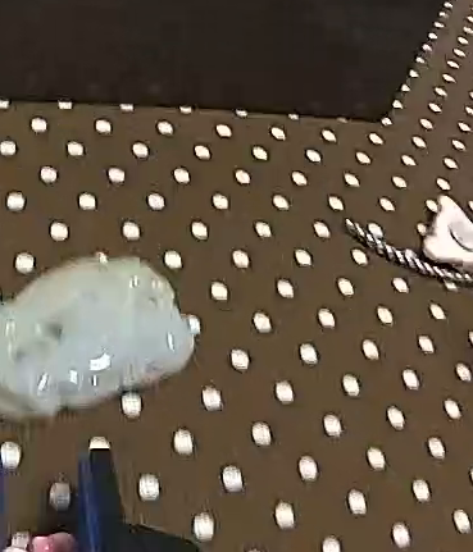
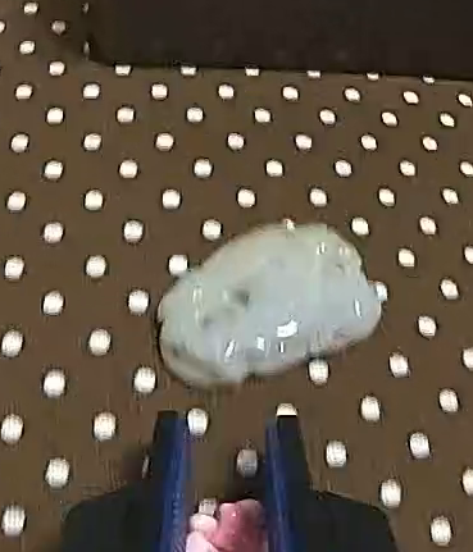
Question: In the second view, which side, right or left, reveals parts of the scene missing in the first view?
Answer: Left

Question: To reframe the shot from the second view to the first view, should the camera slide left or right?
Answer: Right

